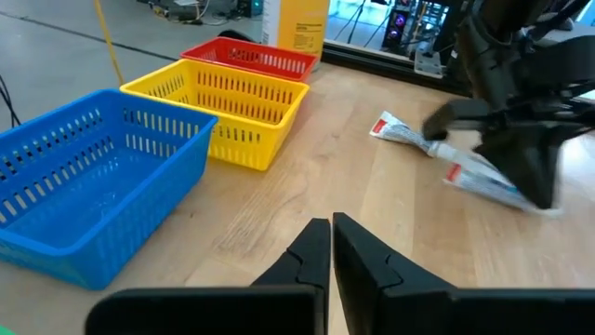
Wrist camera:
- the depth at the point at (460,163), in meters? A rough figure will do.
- 0.35m
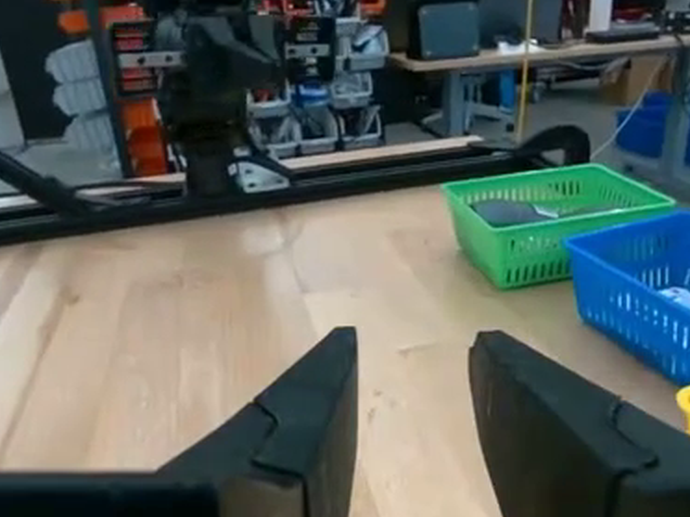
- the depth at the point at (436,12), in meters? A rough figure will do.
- 1.98m
